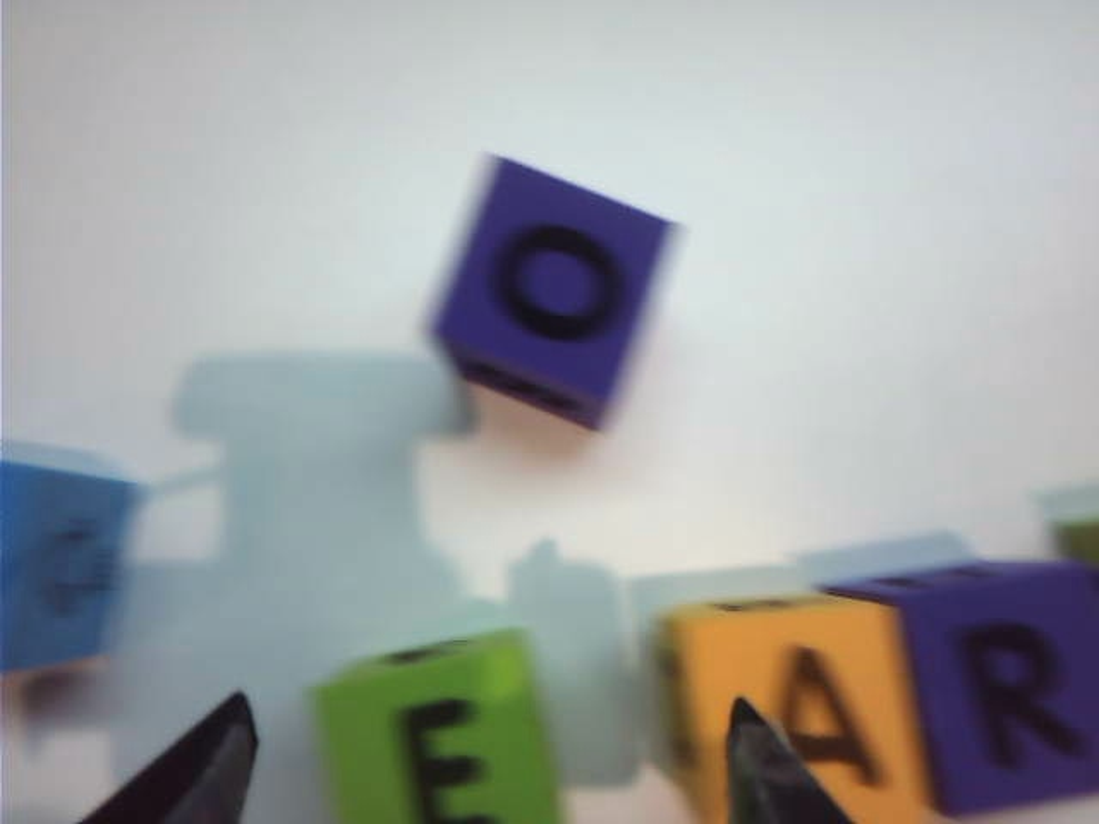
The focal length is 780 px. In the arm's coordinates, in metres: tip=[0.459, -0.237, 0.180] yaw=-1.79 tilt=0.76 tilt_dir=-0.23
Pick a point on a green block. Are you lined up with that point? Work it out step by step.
Green block: at (433, 739)
Spot straight below the gripper: (516, 673)
Error right in the image ≈ -0.017 m
Error up in the image ≈ -0.014 m
Image right, in the arm's axes = (cos(yaw), sin(yaw)) = (cos(-1.79), sin(-1.79)) = (-0.217, -0.976)
Image up, in the arm's axes = (-sin(yaw), cos(yaw)) = (0.976, -0.217)
Move = error right * image right + error up * image up = -0.017 * (-0.217, -0.976) + (-0.014) * (0.976, -0.217) = (-0.010, 0.020) m
New position = tip + move = (0.459, -0.237) + (-0.010, 0.020) = (0.449, -0.217) m
Distance to move = sqrt((-0.010)^2 + 0.020^2) = 0.022 m
Lined up (within 0.02 m)? 0.022 >= 0.02, so no
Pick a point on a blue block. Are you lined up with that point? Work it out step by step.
Blue block: at (66, 505)
Spot straight below the gripper: (516, 673)
Error right in the image ≈ -0.123 m
Error up in the image ≈ 0.038 m
Image right, in the arm's axes = (cos(yaw), sin(yaw)) = (cos(-1.79), sin(-1.79)) = (-0.217, -0.976)
Image up, in the arm's axes = (-sin(yaw), cos(yaw)) = (0.976, -0.217)
Move = error right * image right + error up * image up = -0.123 * (-0.217, -0.976) + 0.038 * (0.976, -0.217) = (0.064, 0.112) m
New position = tip + move = (0.459, -0.237) + (0.064, 0.112) = (0.523, -0.125) m
Distance to move = sqrt(0.064^2 + 0.112^2) = 0.129 m
Lined up (within 0.02 m)? 0.129 >= 0.02, so no
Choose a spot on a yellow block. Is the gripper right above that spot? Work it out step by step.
Yellow block: at (818, 661)
Spot straight below the gripper: (516, 673)
Error right in the image ≈ 0.069 m
Error up in the image ≈ 0.004 m
Image right, in the arm's axes = (cos(yaw), sin(yaw)) = (cos(-1.79), sin(-1.79)) = (-0.217, -0.976)
Image up, in the arm's axes = (-sin(yaw), cos(yaw)) = (0.976, -0.217)
Move = error right * image right + error up * image up = 0.069 * (-0.217, -0.976) + 0.004 * (0.976, -0.217) = (-0.011, -0.068) m
New position = tip + move = (0.459, -0.237) + (-0.011, -0.068) = (0.448, -0.305) m
Distance to move = sqrt((-0.011)^2 + (-0.068)^2) = 0.069 m
Lined up (within 0.02 m)? 0.069 >= 0.02, so no
